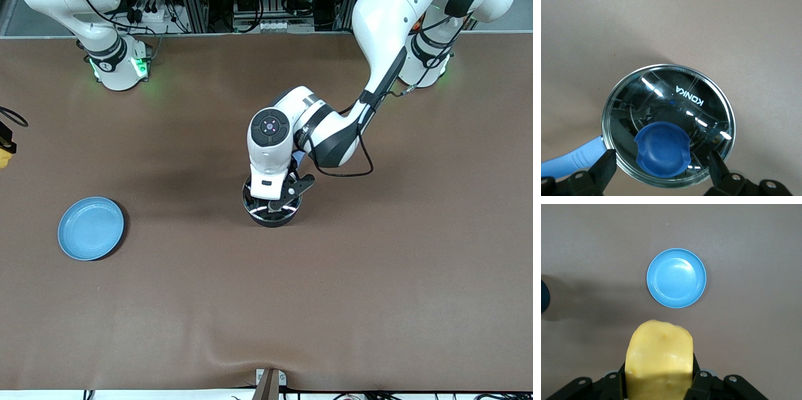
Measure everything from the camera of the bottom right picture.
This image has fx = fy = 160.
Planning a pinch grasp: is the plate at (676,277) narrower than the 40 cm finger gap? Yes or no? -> Yes.
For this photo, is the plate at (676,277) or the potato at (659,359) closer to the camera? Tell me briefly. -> That would be the potato.
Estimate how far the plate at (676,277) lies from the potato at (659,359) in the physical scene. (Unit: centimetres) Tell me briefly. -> They're about 43.9 cm apart.
